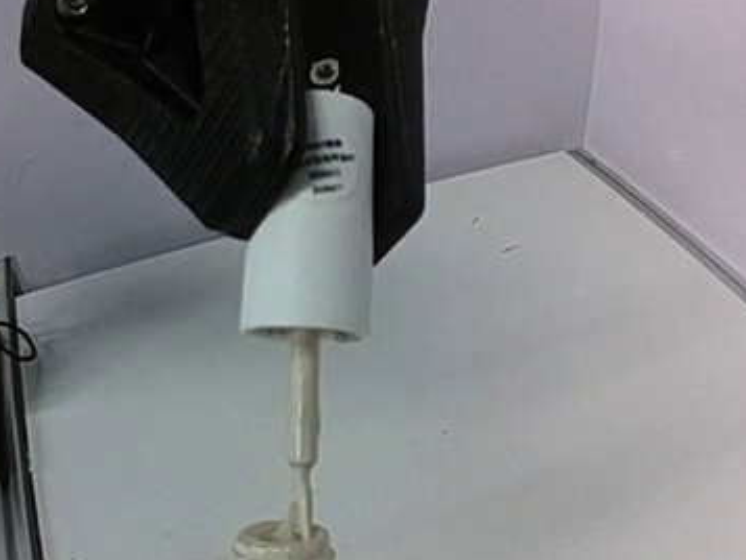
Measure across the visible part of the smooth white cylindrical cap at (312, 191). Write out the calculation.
True span ≈ 3.0 cm
Edges: (305, 329), (318, 93)
Apparent span = √((318 - 305)² + (329 - 93)²) = 236 px
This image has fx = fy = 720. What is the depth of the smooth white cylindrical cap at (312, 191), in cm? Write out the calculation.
Distance from the camera = focal length · true span / apparent span = 720 · 3.0 / 236 = 9.2 cm
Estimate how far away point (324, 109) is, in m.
0.09
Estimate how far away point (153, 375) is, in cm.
64.3
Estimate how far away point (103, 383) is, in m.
0.64
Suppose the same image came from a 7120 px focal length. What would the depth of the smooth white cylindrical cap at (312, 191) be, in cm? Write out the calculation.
Distance from the camera = focal length · true span / apparent span = 7120 · 3.0 / 236 = 90.5 cm
